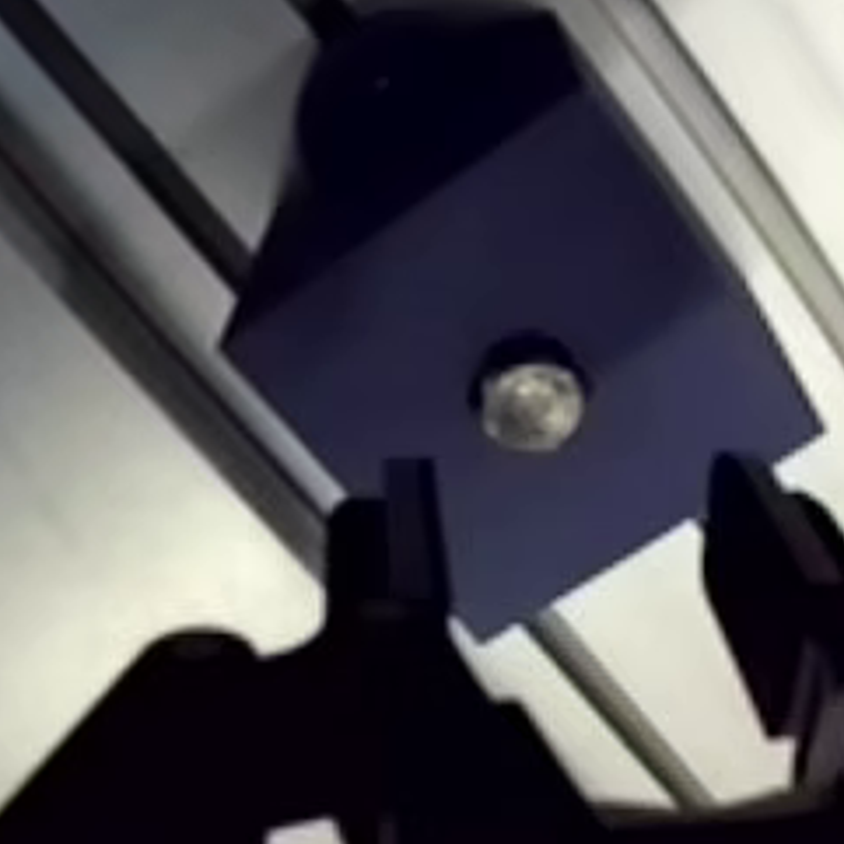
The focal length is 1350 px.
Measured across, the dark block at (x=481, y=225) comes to 0.072 m.
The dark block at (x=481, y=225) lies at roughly 0.209 m from the camera.
